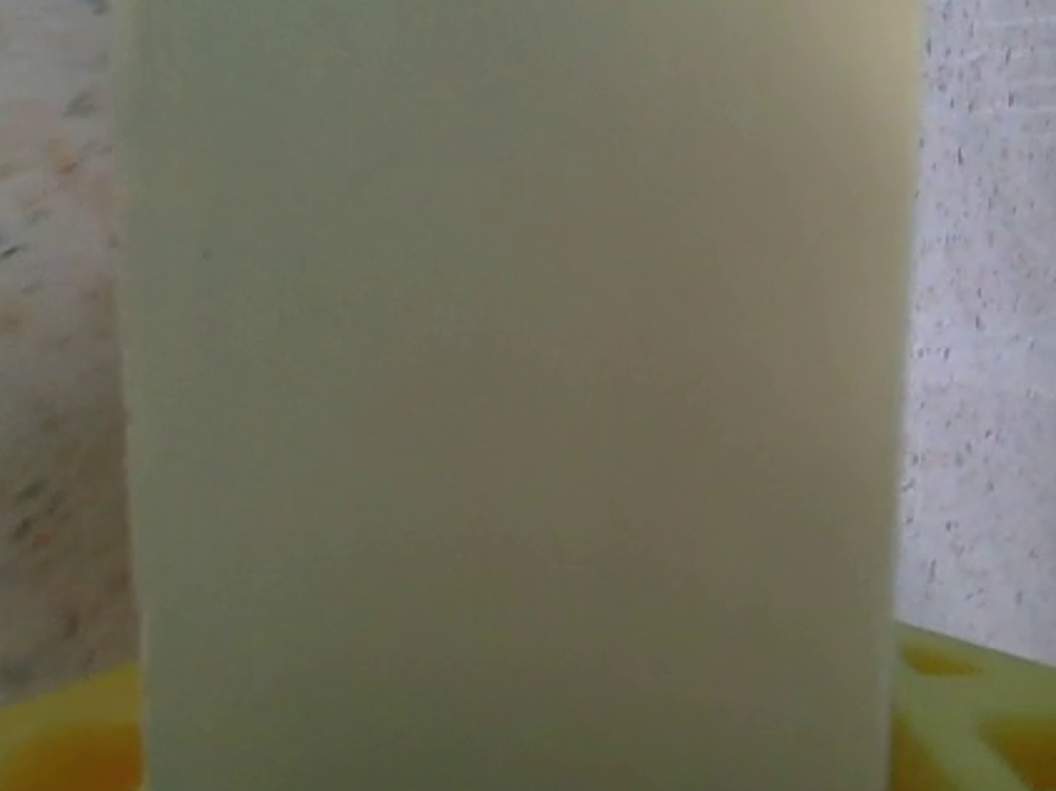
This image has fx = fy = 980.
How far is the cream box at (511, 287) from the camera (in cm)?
5.1
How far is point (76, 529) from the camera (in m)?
0.108
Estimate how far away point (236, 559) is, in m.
0.051
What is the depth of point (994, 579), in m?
0.356
